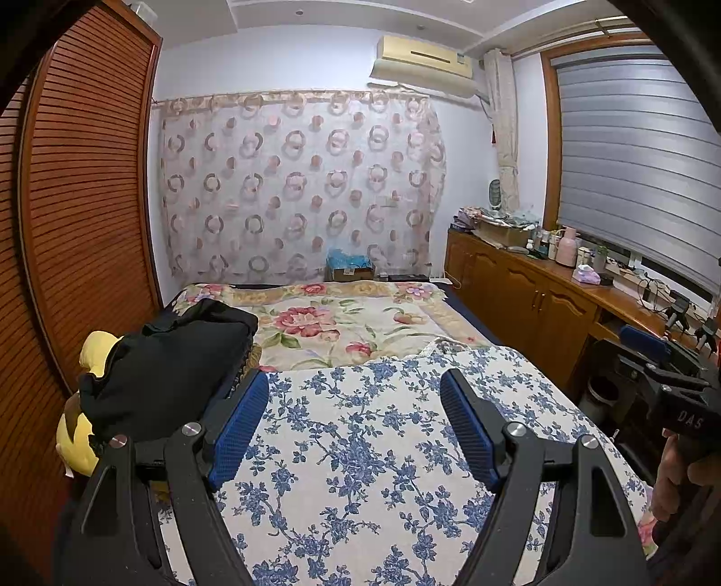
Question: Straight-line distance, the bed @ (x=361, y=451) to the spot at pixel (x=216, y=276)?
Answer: approximately 1.99 metres

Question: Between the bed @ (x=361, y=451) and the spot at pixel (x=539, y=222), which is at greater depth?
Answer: the spot at pixel (x=539, y=222)

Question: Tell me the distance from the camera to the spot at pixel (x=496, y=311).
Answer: approximately 1.70 metres

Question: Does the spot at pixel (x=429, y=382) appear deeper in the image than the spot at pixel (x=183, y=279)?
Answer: no

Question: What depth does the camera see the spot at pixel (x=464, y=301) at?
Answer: approximately 2.08 metres

